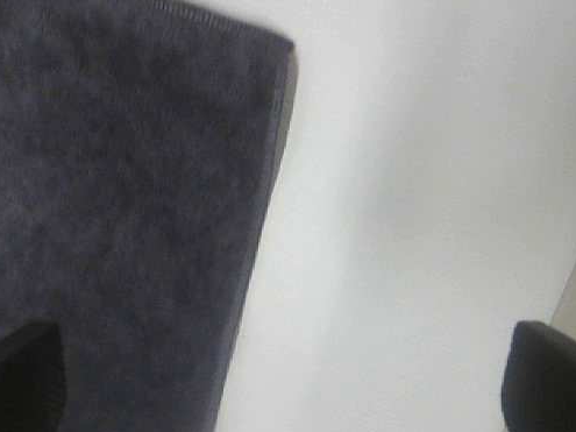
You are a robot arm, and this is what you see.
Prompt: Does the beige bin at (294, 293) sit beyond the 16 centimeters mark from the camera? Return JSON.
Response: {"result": null}

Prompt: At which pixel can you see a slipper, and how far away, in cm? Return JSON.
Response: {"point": null, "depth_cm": null}

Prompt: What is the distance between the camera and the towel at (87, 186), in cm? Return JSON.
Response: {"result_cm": 28.6}

